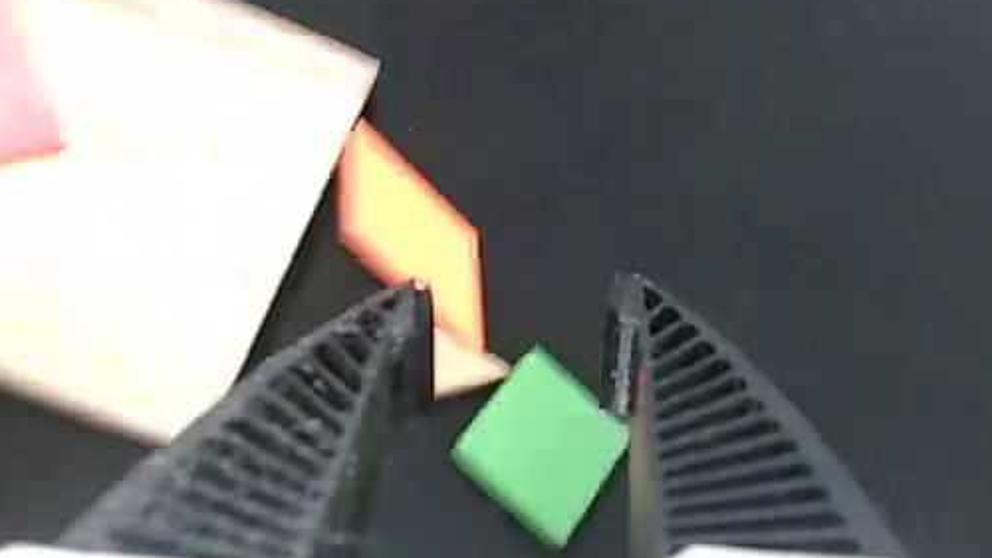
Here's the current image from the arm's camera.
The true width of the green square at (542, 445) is 3.7 cm.
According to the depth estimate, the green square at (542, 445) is 23.4 cm from the camera.
